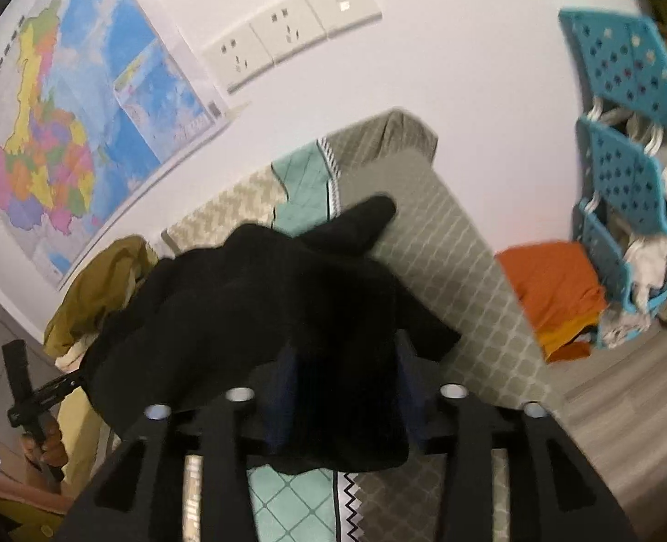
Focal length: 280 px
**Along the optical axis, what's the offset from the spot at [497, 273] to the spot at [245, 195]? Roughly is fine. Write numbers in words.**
twenty-nine centimetres

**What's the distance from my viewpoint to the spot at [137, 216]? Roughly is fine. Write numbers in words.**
forty-nine centimetres

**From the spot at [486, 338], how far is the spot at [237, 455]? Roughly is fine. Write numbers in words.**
fifteen centimetres

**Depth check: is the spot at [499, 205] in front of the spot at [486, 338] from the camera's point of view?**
no

